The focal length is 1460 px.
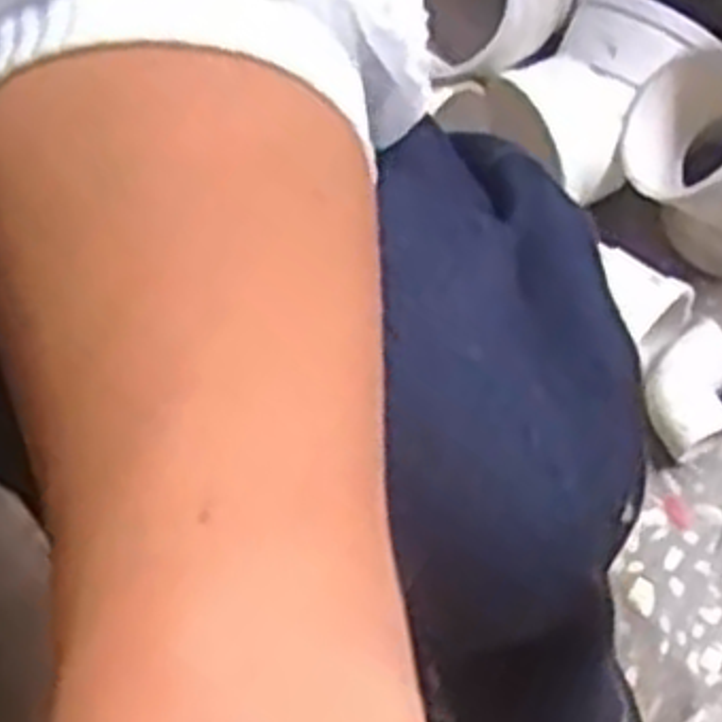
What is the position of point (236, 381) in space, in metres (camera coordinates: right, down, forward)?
(-0.017, 0.003, 0.215)

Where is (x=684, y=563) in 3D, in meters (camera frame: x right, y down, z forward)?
(0.162, 0.102, 0.722)

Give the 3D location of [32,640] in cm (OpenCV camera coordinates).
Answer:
(-15.4, 13.3, 73.9)

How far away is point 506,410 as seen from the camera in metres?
0.279

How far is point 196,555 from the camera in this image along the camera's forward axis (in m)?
0.195

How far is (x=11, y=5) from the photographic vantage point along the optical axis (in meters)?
0.253

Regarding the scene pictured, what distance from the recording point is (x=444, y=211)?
0.940 feet

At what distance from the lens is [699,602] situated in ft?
2.353

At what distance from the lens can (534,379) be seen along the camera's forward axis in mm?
283

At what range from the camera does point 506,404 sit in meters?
0.279

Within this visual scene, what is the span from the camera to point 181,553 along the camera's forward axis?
19.4 cm

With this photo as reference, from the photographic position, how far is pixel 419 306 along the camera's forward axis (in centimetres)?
27.5
